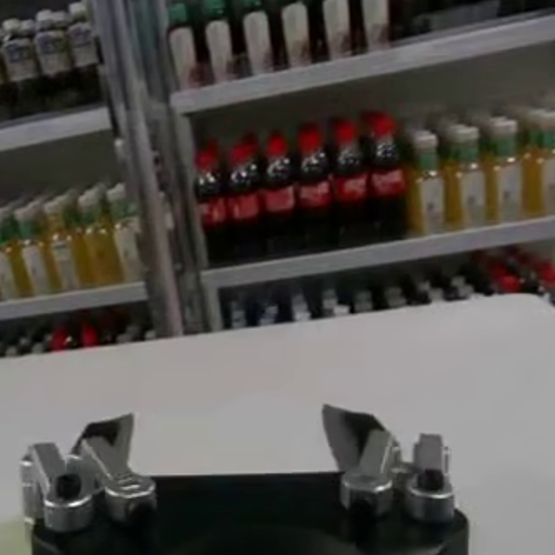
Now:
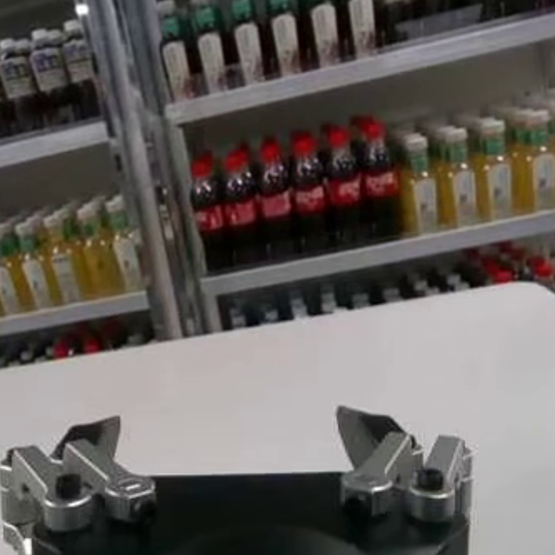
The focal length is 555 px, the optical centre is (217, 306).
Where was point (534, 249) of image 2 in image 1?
[542, 253]
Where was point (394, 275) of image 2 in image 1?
[397, 274]
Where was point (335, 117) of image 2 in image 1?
[345, 111]
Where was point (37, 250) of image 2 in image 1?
[37, 236]
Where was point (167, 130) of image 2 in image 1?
[172, 119]
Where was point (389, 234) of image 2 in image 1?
[393, 233]
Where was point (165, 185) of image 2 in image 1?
[169, 175]
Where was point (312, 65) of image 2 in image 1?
[322, 57]
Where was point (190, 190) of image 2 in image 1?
[194, 181]
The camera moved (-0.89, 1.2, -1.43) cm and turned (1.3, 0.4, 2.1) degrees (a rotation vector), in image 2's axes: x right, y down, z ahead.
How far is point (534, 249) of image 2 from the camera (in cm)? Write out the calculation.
Match in image 1: (542, 253)
Lens distortion: small
With the camera's turn undone = (542, 253) rotated by (-1.3, -0.4, -2.1) degrees = (534, 254)
Parallax in y = 254 - 249 = 5 px, too small to triangulate
Estimated depth ~ 125.1 cm
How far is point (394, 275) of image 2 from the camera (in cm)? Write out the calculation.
Match in image 1: (397, 274)
Lens distortion: small
With the camera's turn undone = (397, 274) rotated by (-1.3, -0.4, -2.1) degrees = (391, 280)
Parallax in y = 280 - 275 = 5 px, too small to triangulate
Estimated depth ~ 133.2 cm
